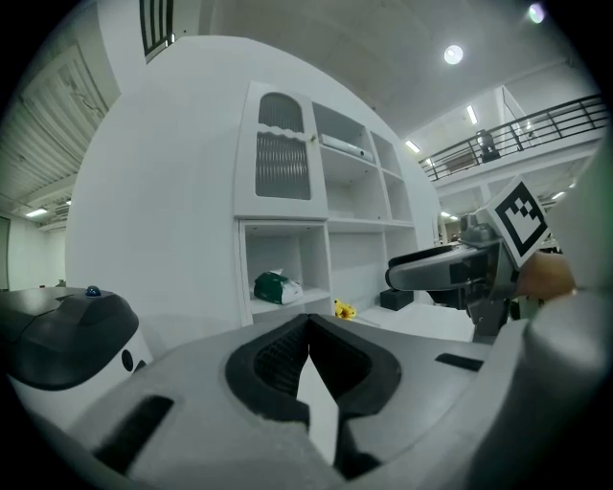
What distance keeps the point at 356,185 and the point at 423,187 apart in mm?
1612

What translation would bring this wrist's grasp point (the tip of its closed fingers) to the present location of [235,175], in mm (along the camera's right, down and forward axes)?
(-211, -250, 253)

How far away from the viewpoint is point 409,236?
2.757 feet

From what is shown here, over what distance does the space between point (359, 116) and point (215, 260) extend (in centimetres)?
174.6

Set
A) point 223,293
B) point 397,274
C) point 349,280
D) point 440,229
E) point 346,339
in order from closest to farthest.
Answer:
point 346,339 < point 397,274 < point 223,293 < point 349,280 < point 440,229

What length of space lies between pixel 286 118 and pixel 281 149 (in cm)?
17.4

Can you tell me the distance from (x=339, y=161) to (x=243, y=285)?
663 millimetres

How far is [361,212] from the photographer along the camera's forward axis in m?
0.829

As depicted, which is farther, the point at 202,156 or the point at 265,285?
the point at 202,156

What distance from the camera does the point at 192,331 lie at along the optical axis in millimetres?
457

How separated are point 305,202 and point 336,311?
0.440 m

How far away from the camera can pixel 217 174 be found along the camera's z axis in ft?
1.869

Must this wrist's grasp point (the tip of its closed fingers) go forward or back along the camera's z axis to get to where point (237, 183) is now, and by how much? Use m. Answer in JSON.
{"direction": "forward", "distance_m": 0.248}

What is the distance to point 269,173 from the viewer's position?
1.342 feet

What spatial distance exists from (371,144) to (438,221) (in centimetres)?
193.6

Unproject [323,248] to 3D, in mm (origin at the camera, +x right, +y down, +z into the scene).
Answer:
(57, 13, 499)

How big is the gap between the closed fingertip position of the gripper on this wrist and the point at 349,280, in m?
0.761

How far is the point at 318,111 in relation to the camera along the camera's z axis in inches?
23.54

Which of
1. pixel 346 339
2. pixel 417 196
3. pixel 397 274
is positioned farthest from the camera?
pixel 417 196

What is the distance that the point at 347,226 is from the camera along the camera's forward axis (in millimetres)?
638

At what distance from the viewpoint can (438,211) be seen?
1847mm

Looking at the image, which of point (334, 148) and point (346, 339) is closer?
point (346, 339)

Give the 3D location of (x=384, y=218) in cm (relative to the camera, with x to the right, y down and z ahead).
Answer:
(40.4, -13.6, 69.4)

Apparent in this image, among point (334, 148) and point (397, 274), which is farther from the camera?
point (334, 148)

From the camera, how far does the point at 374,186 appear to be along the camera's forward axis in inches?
28.35

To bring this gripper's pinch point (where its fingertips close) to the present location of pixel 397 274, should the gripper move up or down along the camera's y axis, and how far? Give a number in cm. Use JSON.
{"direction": "up", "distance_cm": 2.2}

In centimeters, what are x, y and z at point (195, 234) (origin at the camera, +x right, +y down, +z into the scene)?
(-45.9, -4.0, 51.3)
